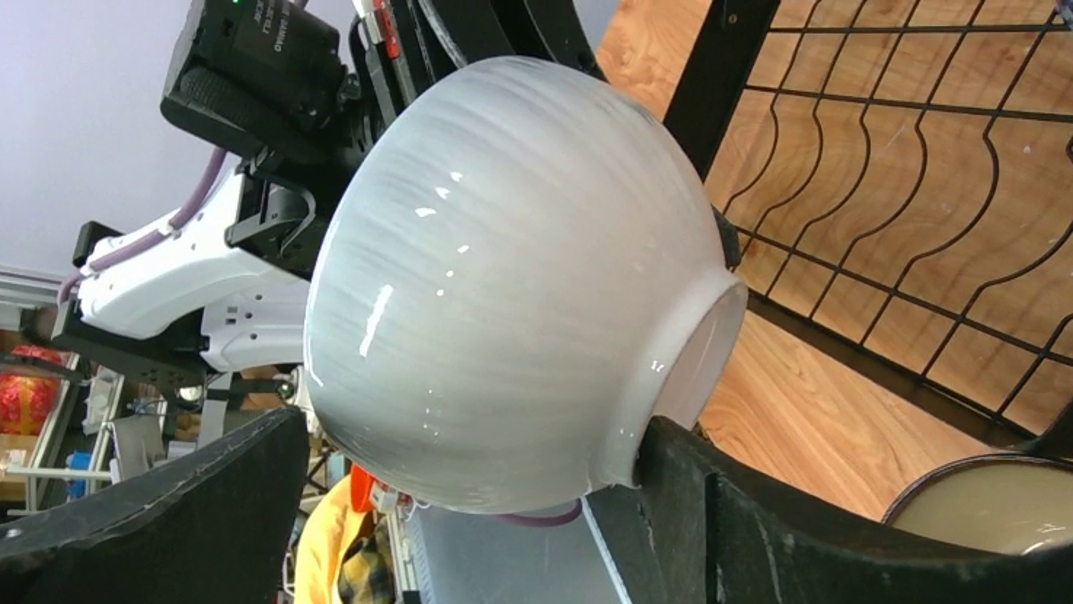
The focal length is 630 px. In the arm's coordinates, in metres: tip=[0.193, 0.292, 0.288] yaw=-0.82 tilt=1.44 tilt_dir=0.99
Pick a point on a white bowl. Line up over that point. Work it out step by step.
White bowl: pixel (530, 299)
Going straight down, the gripper lands at: (974, 496)
Error right in the picture ≈ 0.041 m, after correcting for the viewing angle (in raw pixels, the point is left of the landing spot)
Error up in the picture ≈ 0.012 m
Picture right, in the arm's axes = (cos(yaw), sin(yaw)) = (cos(-0.82), sin(-0.82)) = (0.682, -0.731)
Picture up, in the arm's axes = (-sin(yaw), cos(yaw)) = (0.731, 0.682)
Move = error right · picture right + error up · picture up = 0.041 · (0.682, -0.731) + 0.012 · (0.731, 0.682) = (0.037, -0.022) m
Goal = tip + move = (0.193, 0.292) + (0.037, -0.022) = (0.230, 0.270) m
Distance to move = √(0.037² + (-0.022)²) = 0.043 m
Lined up to begin with (within 0.02 m)? 0.043 ≥ 0.02, so no
